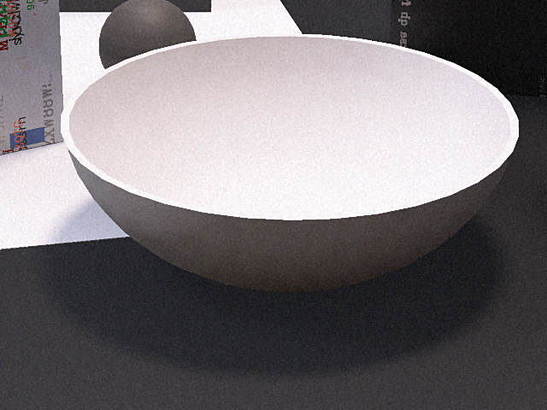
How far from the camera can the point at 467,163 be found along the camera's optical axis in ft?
2.398

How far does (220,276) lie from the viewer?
2.200ft

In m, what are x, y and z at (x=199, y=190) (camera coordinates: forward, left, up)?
(0.756, 0.029, 0.006)

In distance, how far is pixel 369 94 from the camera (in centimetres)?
77.4

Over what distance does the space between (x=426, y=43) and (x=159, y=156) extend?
0.160 m

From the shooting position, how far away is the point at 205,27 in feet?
3.050

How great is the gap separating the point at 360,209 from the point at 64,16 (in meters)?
0.253

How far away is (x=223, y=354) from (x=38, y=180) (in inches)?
6.05

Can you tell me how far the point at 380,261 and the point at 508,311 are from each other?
0.055 metres

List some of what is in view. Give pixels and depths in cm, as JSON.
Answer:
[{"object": "bowl", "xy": [289, 155], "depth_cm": 77.3}]

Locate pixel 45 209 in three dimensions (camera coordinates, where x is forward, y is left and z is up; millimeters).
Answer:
(754, 88, -2)

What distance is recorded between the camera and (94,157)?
72.0 centimetres

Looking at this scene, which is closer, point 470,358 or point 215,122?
point 470,358

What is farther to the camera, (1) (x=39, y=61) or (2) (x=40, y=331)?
(1) (x=39, y=61)

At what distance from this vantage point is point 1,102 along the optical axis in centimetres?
78.8

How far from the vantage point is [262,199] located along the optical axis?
2.477ft

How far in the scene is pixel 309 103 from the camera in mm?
780
